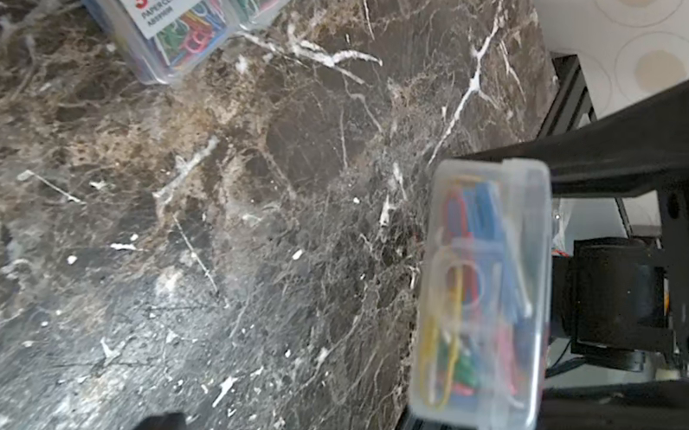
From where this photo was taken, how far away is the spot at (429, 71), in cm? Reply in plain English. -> The depth of the spot at (429, 71) is 44.2 cm.
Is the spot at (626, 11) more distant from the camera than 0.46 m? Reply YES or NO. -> YES
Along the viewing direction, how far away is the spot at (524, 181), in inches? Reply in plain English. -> The estimated depth of the spot at (524, 181) from the camera is 4.6 in.
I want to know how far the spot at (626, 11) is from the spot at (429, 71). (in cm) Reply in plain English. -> The distance from the spot at (626, 11) to the spot at (429, 71) is 32.1 cm.
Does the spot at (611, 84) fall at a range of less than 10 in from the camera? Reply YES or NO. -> NO
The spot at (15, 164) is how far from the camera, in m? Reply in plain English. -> The depth of the spot at (15, 164) is 0.247 m.
